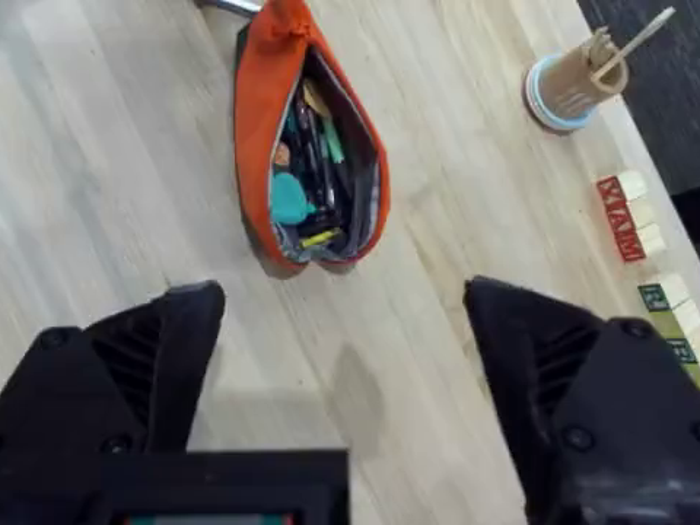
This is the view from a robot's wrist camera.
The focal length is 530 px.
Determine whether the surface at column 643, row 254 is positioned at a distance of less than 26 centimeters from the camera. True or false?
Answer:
false
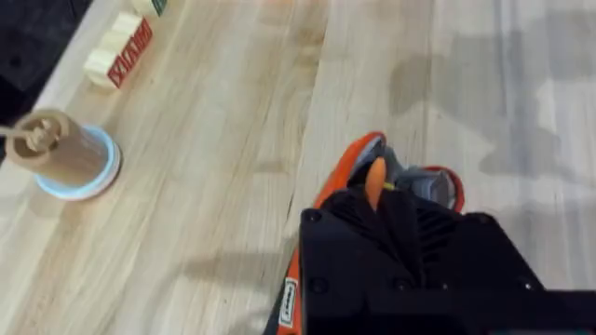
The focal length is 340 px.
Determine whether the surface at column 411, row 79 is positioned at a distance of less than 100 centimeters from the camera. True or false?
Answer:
true
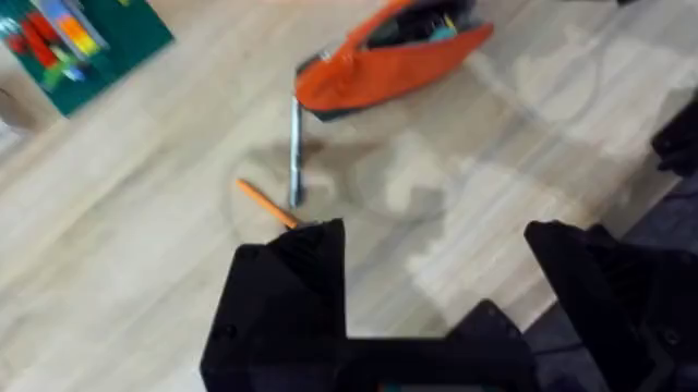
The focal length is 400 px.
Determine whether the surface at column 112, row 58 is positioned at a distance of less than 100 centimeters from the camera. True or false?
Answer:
true
